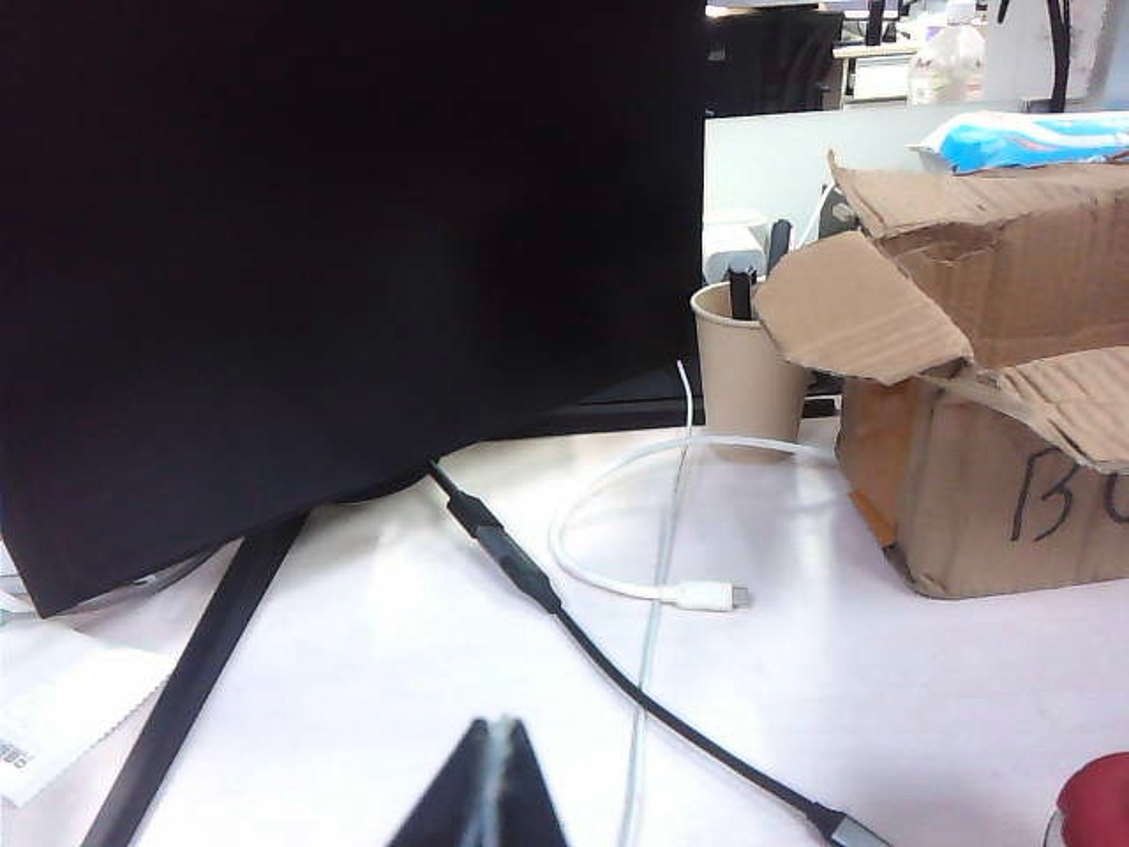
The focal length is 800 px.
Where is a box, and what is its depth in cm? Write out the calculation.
Position in the image: (971, 313)
Edges: (942, 175), (942, 595)
Size in pixels = 595 - 175 = 420 px
Physical size: about 20.2 cm
Depth = focal length * physical size / size in pixels = 800 * 20.2 / 420 = 38.5 cm
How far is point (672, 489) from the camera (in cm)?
45.7
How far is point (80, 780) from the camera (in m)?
0.301
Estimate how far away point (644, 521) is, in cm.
43.1
